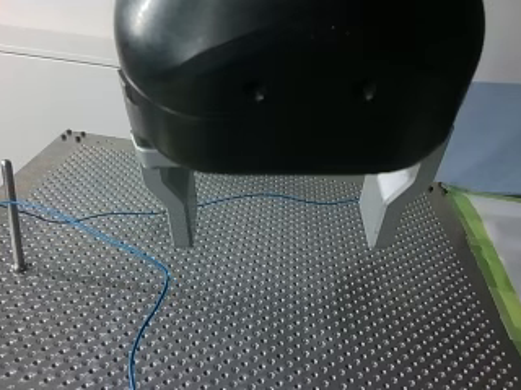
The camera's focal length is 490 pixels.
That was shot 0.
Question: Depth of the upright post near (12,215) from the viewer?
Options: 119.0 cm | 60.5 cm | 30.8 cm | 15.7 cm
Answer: 60.5 cm

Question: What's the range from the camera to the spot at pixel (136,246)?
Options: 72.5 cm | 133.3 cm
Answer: 72.5 cm

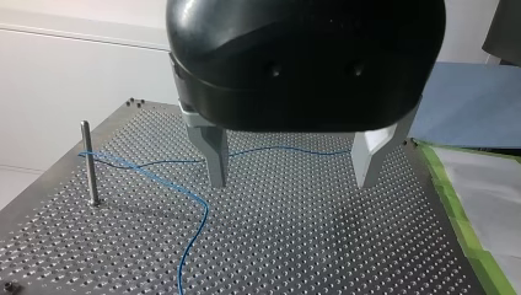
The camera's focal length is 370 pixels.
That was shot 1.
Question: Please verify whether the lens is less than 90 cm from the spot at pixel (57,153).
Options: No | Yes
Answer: No

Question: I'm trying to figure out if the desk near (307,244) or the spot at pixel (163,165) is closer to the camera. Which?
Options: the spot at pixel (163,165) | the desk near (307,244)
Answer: the desk near (307,244)

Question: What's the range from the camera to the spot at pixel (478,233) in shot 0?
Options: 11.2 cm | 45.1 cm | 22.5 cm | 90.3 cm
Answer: 90.3 cm

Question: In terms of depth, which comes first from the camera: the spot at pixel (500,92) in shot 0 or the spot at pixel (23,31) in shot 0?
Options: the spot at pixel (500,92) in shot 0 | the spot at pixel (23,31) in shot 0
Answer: the spot at pixel (500,92) in shot 0

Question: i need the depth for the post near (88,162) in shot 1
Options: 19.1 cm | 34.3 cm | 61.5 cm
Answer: 61.5 cm

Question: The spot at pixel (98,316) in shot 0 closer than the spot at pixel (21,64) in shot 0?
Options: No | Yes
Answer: Yes

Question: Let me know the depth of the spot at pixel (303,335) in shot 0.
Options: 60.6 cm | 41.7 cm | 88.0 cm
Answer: 60.6 cm

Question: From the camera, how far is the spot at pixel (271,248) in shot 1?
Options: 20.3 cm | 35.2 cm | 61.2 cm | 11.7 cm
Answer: 61.2 cm

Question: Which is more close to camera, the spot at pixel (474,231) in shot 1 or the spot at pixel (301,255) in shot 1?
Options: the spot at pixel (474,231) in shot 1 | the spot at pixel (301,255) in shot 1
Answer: the spot at pixel (301,255) in shot 1

